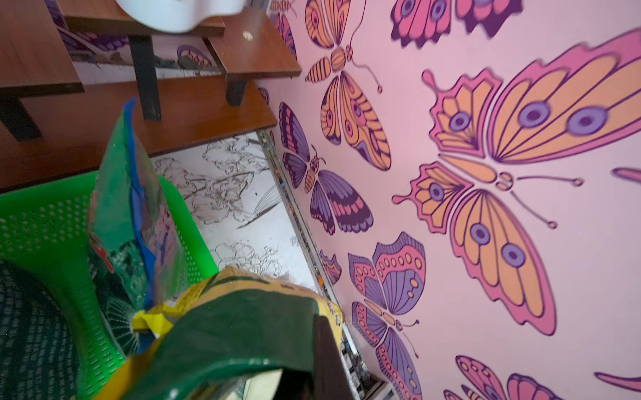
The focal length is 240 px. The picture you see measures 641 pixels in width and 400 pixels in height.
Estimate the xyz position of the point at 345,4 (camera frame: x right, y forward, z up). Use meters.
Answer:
(0.036, 0.341, 0.265)

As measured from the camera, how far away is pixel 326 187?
0.462 metres

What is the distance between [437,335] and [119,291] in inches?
14.80

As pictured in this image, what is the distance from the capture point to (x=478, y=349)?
297 mm

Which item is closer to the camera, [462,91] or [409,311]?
[462,91]

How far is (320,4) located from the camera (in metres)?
0.376

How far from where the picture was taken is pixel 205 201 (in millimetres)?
420

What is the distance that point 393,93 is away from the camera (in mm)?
315

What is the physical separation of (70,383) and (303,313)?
0.747ft

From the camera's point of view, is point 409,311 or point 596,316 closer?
point 596,316

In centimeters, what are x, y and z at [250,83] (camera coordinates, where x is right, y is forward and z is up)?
(-16.9, 56.2, 26.2)

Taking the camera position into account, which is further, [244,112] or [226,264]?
[244,112]

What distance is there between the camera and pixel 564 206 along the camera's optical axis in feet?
0.689

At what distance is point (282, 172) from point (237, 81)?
8.22 inches

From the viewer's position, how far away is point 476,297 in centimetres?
28.6

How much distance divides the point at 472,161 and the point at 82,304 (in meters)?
0.495

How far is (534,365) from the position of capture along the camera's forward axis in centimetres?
25.3

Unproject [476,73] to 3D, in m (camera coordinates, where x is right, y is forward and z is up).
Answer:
(0.156, 0.240, 0.119)

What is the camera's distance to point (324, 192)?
18.64 inches

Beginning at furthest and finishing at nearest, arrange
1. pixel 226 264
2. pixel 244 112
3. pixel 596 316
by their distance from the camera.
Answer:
pixel 244 112
pixel 226 264
pixel 596 316

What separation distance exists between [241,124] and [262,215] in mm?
196

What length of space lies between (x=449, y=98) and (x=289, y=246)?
1.115 ft

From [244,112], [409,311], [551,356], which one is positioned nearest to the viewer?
[551,356]
